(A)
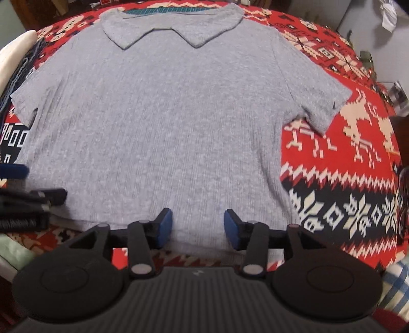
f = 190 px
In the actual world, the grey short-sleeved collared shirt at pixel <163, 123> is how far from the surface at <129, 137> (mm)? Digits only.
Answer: 41
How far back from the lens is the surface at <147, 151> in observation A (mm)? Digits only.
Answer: 192
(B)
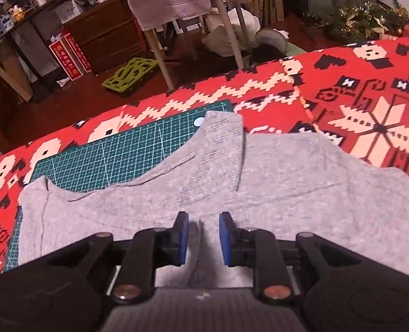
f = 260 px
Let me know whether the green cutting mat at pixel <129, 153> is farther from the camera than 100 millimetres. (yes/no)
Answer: Yes.
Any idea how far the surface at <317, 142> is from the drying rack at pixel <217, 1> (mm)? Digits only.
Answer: 805
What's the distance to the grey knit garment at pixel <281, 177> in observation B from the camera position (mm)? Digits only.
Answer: 196
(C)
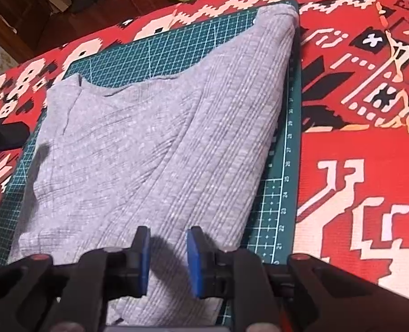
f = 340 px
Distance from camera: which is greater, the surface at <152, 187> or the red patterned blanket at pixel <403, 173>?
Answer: surface at <152, 187>
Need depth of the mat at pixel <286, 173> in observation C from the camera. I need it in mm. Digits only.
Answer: 194
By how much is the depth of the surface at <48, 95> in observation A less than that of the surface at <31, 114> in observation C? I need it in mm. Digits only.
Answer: 172
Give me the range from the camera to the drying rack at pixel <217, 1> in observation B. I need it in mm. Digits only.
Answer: 773
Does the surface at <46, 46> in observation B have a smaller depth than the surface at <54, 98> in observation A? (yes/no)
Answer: No.
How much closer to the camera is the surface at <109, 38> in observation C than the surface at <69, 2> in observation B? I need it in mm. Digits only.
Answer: 905
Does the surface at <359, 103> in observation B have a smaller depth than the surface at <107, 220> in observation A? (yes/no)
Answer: No.
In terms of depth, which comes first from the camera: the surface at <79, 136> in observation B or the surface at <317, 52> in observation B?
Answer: surface at <317, 52> in observation B
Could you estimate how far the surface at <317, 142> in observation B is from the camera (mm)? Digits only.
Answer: 200
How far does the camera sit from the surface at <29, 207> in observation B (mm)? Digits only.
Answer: 247
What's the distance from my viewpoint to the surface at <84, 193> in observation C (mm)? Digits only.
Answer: 239
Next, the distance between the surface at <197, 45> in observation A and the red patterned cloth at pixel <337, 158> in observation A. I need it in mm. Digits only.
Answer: 253
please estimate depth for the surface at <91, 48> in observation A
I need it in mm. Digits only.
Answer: 253
